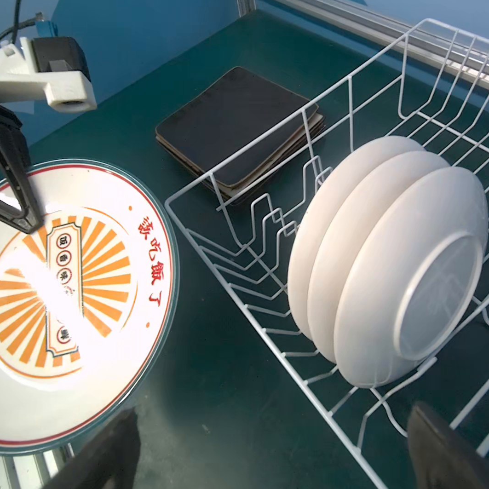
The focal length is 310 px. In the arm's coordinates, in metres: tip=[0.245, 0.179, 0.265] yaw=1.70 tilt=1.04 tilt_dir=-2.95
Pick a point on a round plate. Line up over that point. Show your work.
Round plate: pixel (41, 319)
Where the gripper would land: (294, 453)
Offset right in the image ≈ -0.186 m
Offset up in the image ≈ 0.079 m
Image right, in the arm's axes = (cos(yaw), sin(yaw)) = (cos(1.70), sin(1.70)) = (-0.129, 0.992)
Image up, in the arm's axes = (-sin(yaw), cos(yaw)) = (-0.992, -0.129)
Move = offset right * image right + offset up * image up = -0.186 * (-0.129, 0.992) + 0.079 * (-0.992, -0.129) = (-0.054, -0.195) m
Goal = tip + move = (0.245, 0.179) + (-0.054, -0.195) = (0.191, -0.016) m
Distance to move = sqrt((-0.054)^2 + (-0.195)^2) = 0.202 m
Lined up already (within 0.02 m)? 0.202 >= 0.02, so no
